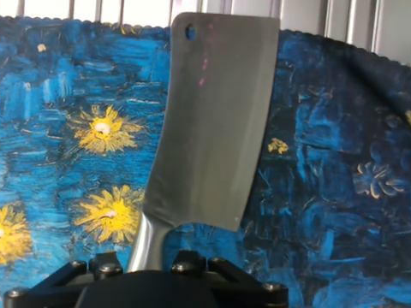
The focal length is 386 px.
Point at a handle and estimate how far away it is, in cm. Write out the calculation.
Position in the image: (145, 244)
Edge pixels: (135, 242), (161, 249)
Size in the image = sqrt((161 - 135)^2 + (249 - 242)^2) = 27 px
True size: about 2.1 cm
Depth = focal length * true size / size in the image = 386 * 2.1 / 27 = 30.0 cm
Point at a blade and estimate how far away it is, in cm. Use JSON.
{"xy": [215, 120], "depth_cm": 30.9}
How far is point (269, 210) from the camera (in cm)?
31.7
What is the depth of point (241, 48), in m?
0.307
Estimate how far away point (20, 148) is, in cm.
30.9
